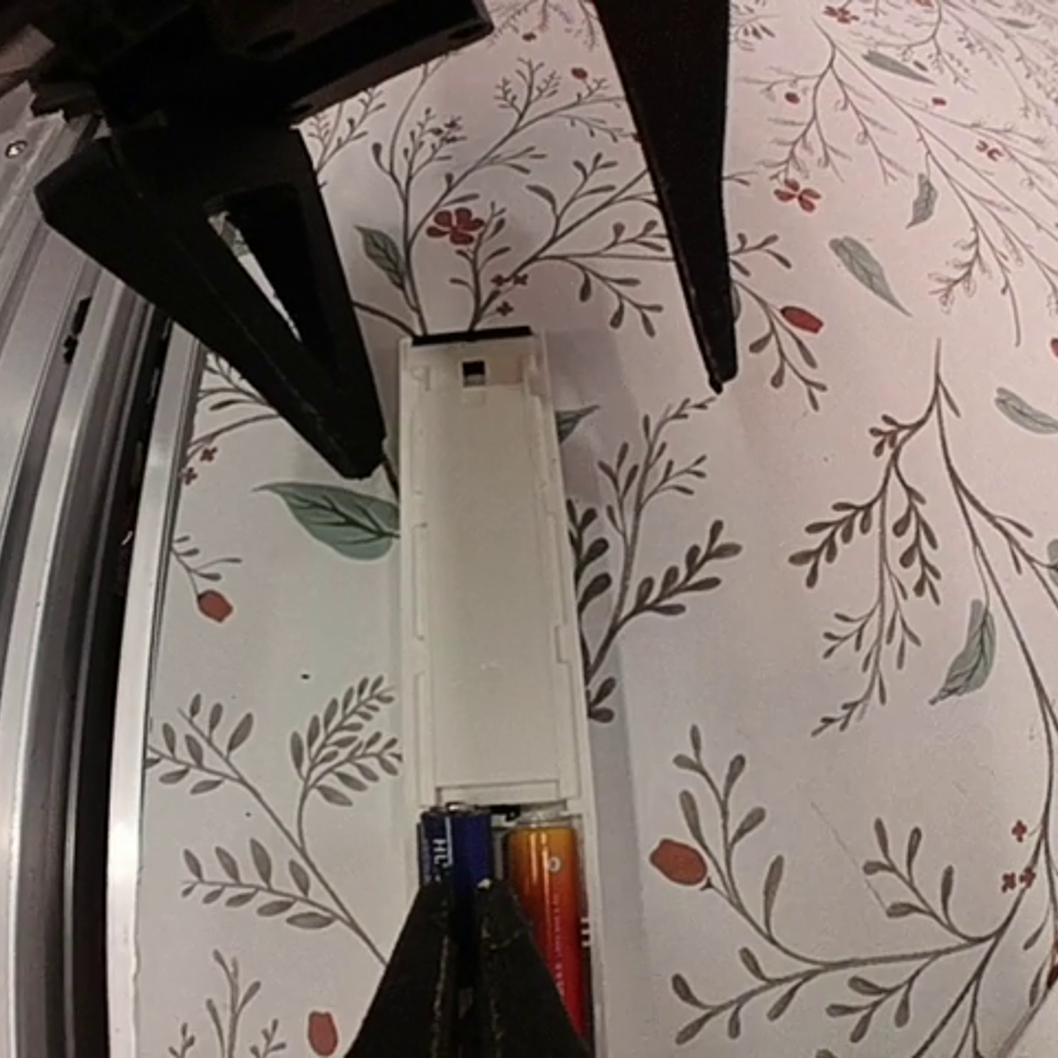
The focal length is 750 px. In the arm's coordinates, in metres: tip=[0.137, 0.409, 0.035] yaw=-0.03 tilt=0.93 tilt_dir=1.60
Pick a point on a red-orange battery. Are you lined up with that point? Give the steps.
Red-orange battery: pixel (545, 880)
Going straight down, the gripper lands at: (477, 905)
Error right in the image ≈ 0.011 m
Error up in the image ≈ 0.003 m
Image right, in the arm's axes = (cos(yaw), sin(yaw)) = (cos(-0.03), sin(-0.03)) = (1.000, -0.030)
Image up, in the arm's axes = (-sin(yaw), cos(yaw)) = (0.030, 1.000)
Move = error right * image right + error up * image up = 0.011 * (1.000, -0.030) + 0.003 * (0.030, 1.000) = (0.011, 0.003) m
Target = tip + move = (0.137, 0.409) + (0.011, 0.003) = (0.148, 0.412) m
Distance to move = sqrt(0.011^2 + 0.003^2) = 0.011 m
Lined up (within 0.02 m)? 0.011 < 0.02, so yes
